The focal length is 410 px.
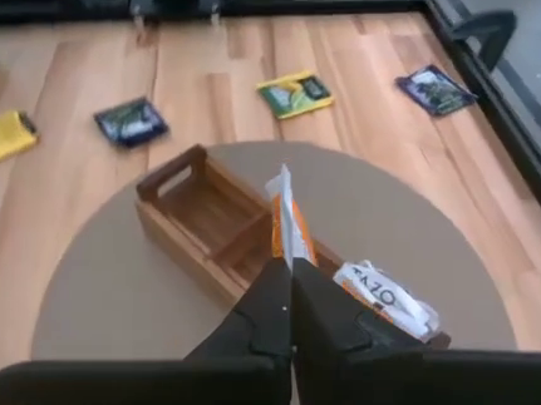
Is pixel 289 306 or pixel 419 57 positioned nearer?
pixel 289 306

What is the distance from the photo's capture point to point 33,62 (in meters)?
0.512

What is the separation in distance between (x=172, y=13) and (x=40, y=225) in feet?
1.164

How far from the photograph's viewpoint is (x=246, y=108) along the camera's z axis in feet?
1.560

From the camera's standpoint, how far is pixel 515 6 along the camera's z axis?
91.90 inches

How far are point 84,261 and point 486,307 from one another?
0.341 meters

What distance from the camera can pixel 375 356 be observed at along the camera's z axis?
5.8 cm

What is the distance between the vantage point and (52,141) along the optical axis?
0.430m

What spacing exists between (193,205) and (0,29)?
43.9cm

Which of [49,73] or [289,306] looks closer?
[289,306]

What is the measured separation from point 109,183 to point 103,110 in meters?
0.106

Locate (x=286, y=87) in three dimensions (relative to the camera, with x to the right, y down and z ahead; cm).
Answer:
(1.9, -14.0, 49.7)

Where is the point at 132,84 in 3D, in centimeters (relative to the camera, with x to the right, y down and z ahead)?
(-17.0, -14.5, 49.3)

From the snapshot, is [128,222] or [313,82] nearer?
[128,222]

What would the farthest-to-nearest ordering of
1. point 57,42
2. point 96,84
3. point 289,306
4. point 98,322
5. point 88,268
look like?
point 57,42 → point 96,84 → point 88,268 → point 98,322 → point 289,306

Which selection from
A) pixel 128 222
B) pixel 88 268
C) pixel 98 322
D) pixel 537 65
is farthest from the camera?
pixel 537 65

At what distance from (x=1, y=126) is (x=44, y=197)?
121mm

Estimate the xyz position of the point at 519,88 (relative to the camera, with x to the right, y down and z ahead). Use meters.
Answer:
(1.123, -0.517, 1.894)

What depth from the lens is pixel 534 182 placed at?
0.421m

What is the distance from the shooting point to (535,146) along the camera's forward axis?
43.4cm

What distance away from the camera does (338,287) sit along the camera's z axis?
86 millimetres

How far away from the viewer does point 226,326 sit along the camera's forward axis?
6.7 cm

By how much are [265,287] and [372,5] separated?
62.8 centimetres
